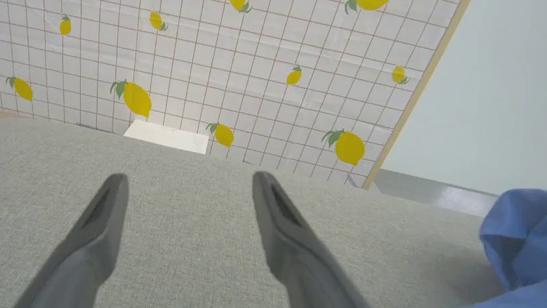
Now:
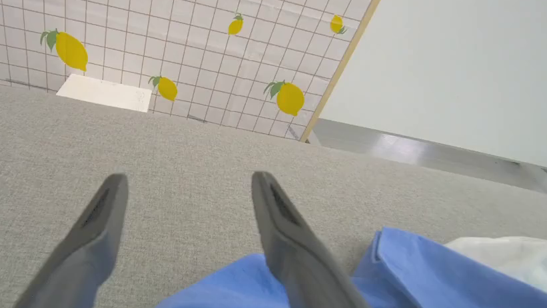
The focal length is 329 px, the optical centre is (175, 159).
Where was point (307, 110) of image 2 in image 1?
[368, 159]
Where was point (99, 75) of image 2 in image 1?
[160, 121]
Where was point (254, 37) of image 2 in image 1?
[312, 87]
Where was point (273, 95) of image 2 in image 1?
[331, 143]
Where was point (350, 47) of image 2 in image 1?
[413, 96]
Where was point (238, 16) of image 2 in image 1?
[297, 67]
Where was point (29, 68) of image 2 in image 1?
[98, 113]
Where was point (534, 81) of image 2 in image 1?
out of view
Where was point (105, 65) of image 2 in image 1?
[167, 112]
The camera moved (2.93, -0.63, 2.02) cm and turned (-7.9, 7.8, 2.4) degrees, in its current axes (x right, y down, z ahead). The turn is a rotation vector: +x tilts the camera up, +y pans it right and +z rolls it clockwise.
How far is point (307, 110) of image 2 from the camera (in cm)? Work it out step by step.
Match in image 1: (368, 159)
Lens distortion: small
Corrected for the turn = (368, 159) rotated by (7.9, -7.8, -2.4) degrees = (313, 108)
Parallax in x = 313 - 307 = 6 px, too small to triangulate
Depth ≈ 93.2 cm
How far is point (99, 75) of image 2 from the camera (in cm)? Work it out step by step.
Match in image 1: (160, 121)
Lens distortion: small
Corrected for the turn = (160, 121) rotated by (7.9, -7.8, -2.4) degrees = (111, 75)
Parallax in x = 111 - 99 = 12 px
Pixels from centre = 111 - 175 = -64 px
Depth = (focal length * move right - pixels from centre * move ahead) / parallax = (329 * 2.93 - (-64) * 2.02) / 12 = (963.97 - (-129.28)) / 12 = 1093.25 / 12 = 91.1 cm
